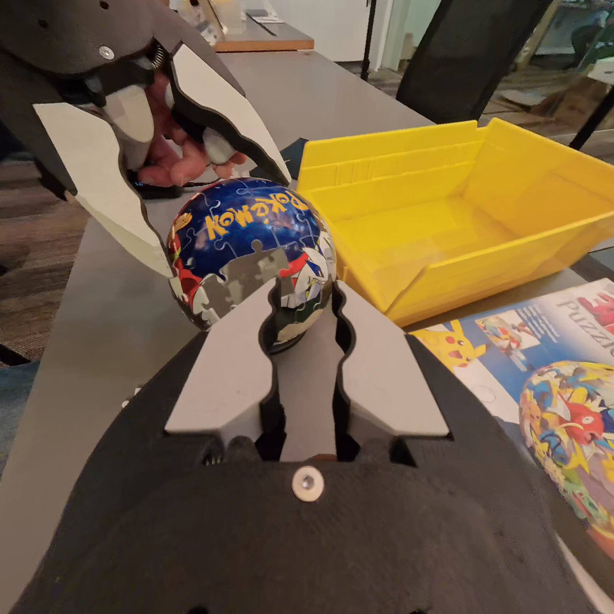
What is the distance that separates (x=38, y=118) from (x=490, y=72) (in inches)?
43.94

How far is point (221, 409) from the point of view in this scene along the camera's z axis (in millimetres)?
67

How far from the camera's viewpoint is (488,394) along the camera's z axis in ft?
0.554

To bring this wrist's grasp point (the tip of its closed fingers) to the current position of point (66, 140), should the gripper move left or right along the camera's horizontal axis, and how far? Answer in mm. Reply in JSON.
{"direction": "left", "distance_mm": 115}

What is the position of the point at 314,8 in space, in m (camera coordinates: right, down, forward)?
(0.096, -3.995, 3.444)

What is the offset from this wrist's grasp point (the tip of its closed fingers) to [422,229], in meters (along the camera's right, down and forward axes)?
(0.161, -0.094, 0.206)

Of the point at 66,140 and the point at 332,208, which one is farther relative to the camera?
the point at 332,208

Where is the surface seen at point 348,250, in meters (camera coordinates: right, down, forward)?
(0.041, -0.056, 0.253)

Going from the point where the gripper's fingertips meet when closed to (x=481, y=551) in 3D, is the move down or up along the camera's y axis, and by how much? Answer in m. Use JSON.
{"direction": "down", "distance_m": 0.055}

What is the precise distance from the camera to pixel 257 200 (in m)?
0.154

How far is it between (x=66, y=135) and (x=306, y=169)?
0.737 feet

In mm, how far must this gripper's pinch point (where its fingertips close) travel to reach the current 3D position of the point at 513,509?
123

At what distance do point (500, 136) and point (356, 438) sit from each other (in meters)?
0.449

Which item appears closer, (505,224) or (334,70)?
(505,224)

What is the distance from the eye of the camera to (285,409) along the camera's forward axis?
0.682 feet

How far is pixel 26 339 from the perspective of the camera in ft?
3.332

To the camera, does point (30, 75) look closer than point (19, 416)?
Yes

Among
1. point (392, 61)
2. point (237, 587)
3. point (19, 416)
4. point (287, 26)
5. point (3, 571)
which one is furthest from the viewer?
point (392, 61)

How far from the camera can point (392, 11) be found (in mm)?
3593

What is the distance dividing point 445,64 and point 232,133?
3.829 feet

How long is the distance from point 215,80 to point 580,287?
1.047ft

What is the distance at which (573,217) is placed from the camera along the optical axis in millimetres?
292

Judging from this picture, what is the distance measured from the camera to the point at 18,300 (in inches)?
44.44

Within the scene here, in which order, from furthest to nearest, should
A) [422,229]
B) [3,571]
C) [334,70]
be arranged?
[334,70] → [422,229] → [3,571]

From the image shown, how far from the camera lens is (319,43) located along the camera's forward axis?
3719 millimetres

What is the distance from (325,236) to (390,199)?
25.1 centimetres

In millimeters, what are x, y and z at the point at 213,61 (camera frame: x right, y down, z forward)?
(-57, -149, 156)
